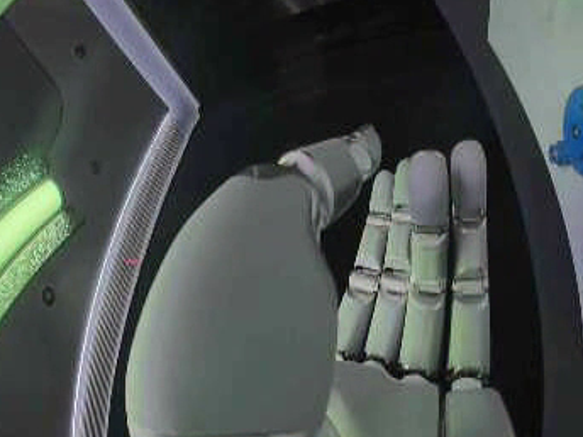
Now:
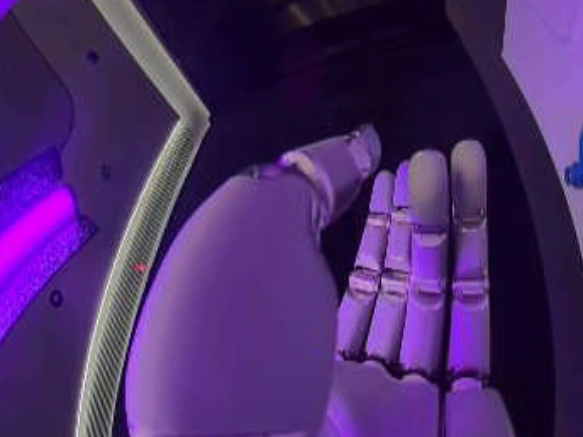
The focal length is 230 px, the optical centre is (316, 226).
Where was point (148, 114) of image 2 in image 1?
[136, 107]
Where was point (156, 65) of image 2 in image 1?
[145, 56]
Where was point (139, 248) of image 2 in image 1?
[131, 242]
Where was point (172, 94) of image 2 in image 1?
[160, 85]
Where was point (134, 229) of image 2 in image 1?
[125, 223]
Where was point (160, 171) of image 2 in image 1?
[149, 164]
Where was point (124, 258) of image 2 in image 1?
[116, 252]
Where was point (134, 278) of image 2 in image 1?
[126, 273]
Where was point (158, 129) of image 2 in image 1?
[146, 122]
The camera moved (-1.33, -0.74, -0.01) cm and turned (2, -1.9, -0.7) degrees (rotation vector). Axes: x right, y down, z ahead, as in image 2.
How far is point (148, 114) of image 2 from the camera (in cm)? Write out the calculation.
In image 1: (136, 107)
Lens distortion: too large to triangulate
Depth by eye ≈ 145.1 cm
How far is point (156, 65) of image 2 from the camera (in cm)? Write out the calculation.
In image 1: (145, 56)
Lens distortion: too large to triangulate
Depth by eye ≈ 147.1 cm
